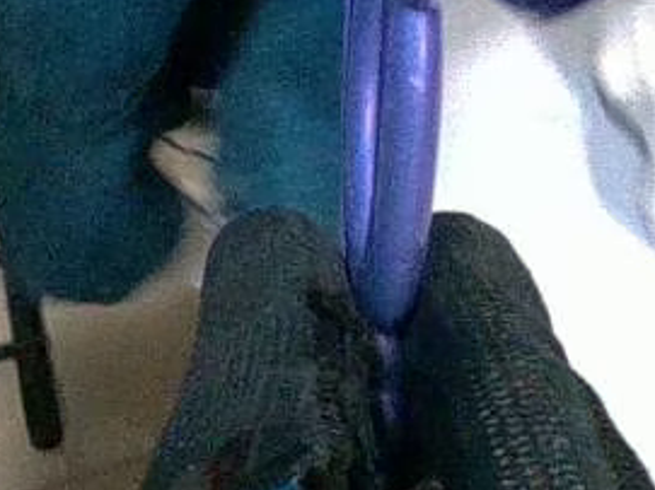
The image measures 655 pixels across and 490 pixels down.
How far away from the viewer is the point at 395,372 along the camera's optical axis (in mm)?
81

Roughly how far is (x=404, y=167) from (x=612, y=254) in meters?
0.251

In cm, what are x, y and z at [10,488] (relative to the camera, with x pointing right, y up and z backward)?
(-30.6, -23.6, -95.4)

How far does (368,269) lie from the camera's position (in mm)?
82

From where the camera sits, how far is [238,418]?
64 mm

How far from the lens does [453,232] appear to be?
8.7 cm

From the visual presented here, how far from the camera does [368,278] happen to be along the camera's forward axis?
0.082 m

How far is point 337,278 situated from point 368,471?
2.0 centimetres

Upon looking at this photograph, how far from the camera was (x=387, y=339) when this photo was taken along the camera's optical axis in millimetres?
83

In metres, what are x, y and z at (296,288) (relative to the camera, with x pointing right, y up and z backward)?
(-0.002, -0.003, -0.077)

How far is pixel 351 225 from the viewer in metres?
0.084

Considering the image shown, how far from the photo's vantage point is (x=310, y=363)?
0.068m

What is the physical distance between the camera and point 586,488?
6.2 centimetres

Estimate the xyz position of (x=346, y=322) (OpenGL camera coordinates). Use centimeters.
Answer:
(0.1, -0.6, -7.7)
